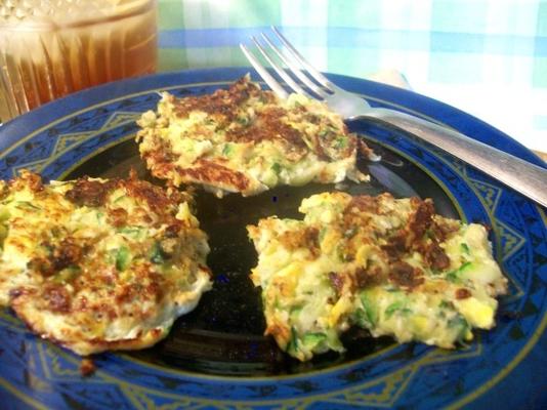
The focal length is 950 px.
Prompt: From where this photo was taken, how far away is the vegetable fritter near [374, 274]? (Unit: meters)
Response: approximately 0.298 m

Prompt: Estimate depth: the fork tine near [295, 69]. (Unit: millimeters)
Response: approximately 412 mm

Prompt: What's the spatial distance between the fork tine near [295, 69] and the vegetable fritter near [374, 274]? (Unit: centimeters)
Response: approximately 14.1 cm

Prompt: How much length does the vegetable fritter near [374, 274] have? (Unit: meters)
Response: approximately 0.080 m

